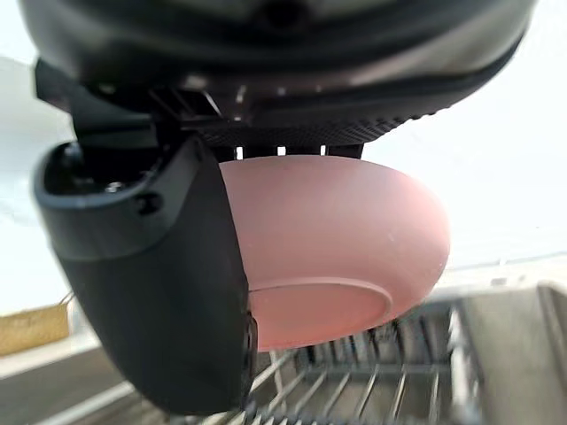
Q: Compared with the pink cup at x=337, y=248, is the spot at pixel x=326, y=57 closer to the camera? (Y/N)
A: Y
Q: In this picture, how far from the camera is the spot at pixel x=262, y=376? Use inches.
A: ~12.2 inches
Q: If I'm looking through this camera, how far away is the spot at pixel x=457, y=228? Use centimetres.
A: ~39.6 centimetres
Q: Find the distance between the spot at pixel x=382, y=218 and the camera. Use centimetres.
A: ~9.2 centimetres
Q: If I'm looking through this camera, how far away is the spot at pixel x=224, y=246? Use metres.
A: ~0.065 metres
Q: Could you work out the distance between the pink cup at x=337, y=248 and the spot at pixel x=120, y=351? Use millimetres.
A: ~64 millimetres
